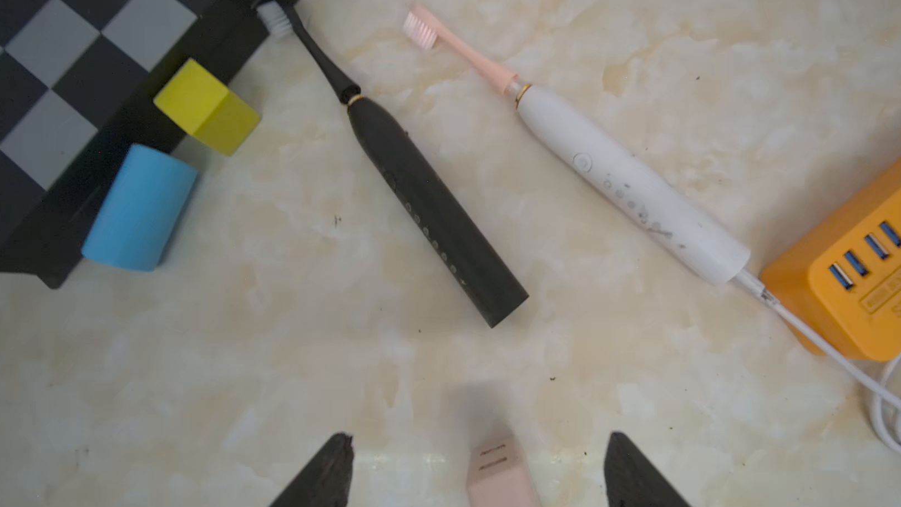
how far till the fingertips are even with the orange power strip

76 mm.

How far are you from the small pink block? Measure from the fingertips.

My estimate: 69 mm.

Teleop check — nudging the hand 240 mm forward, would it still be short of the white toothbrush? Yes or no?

No.

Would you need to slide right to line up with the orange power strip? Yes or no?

Yes.

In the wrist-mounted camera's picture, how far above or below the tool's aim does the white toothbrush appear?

Target offset 27 mm up.

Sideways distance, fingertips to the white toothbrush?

Estimate: 75 mm right.

